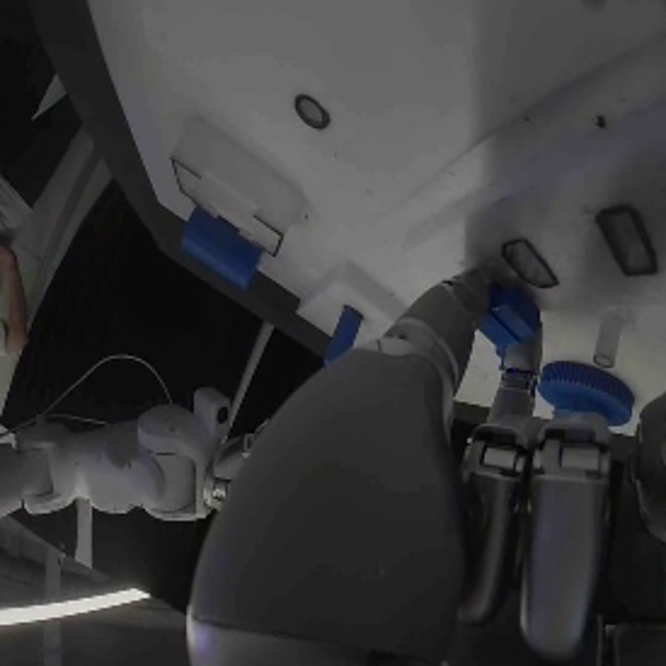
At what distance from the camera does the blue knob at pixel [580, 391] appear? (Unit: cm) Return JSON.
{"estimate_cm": 13}
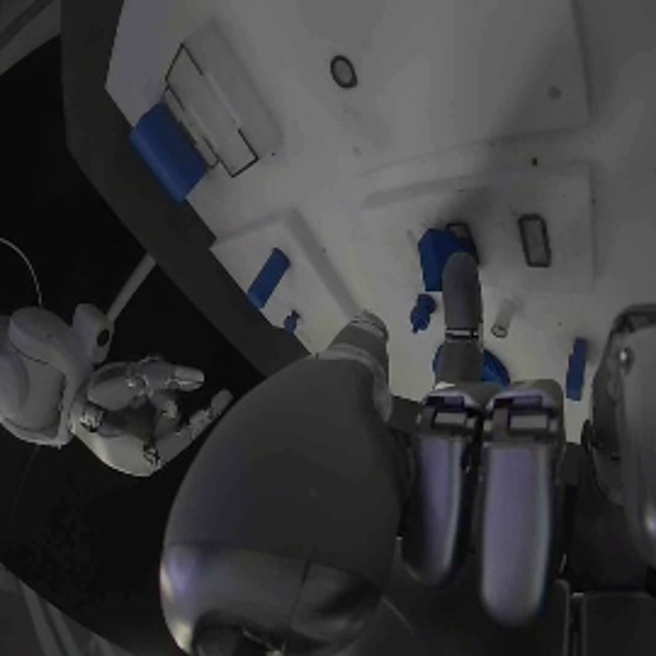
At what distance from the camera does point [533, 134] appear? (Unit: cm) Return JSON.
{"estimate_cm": 9}
